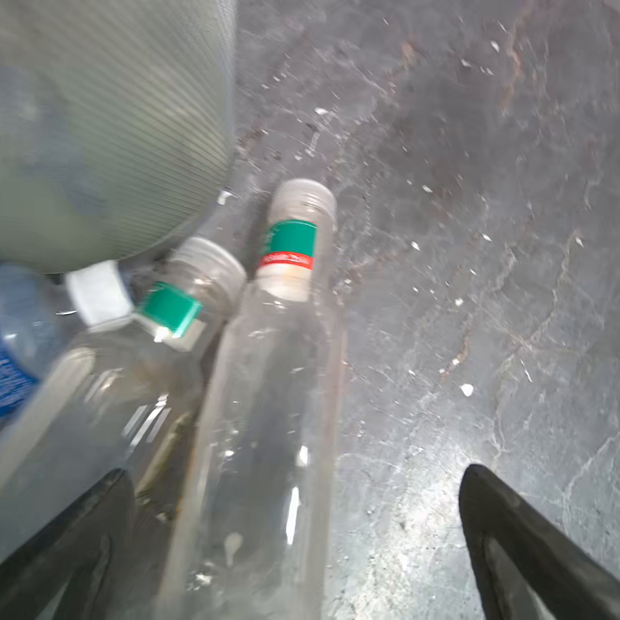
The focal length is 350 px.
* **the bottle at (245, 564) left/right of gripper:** Left.
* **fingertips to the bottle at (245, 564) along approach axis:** 0.8 cm.
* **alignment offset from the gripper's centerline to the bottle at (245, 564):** 1.8 cm left and 4.7 cm down.
